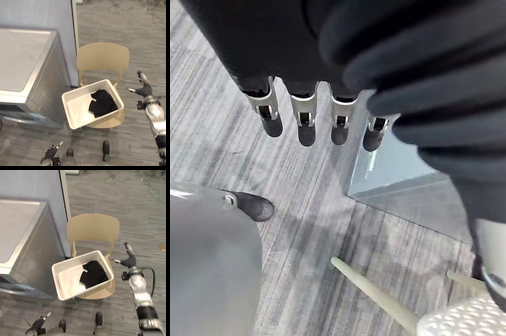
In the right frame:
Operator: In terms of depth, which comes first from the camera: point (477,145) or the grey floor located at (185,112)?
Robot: point (477,145)
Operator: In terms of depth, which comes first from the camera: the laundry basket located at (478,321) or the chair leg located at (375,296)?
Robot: the laundry basket
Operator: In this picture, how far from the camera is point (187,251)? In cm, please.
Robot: about 10.5 cm
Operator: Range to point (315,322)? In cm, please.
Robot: about 53.8 cm
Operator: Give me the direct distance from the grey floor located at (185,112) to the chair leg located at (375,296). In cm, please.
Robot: about 61.7 cm
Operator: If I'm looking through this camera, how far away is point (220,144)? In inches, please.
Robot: about 22.1 in
